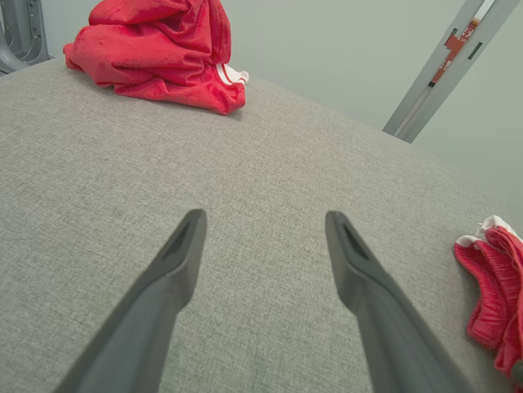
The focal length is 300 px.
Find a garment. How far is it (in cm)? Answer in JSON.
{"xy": [150, 50], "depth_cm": 27.4}
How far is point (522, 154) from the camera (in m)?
0.683
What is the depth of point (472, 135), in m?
0.689
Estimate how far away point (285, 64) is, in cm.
71.9
